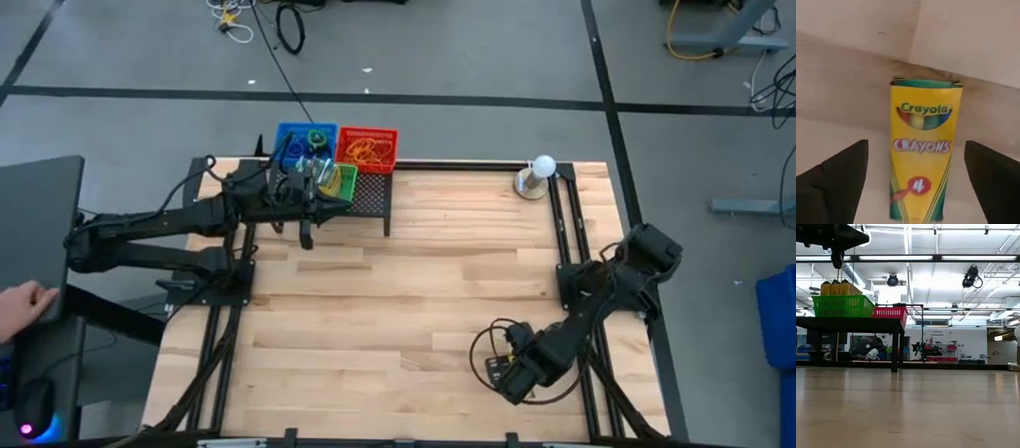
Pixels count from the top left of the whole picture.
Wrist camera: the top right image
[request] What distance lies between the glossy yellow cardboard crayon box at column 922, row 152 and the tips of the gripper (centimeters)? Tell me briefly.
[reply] Something like 0.7 cm.
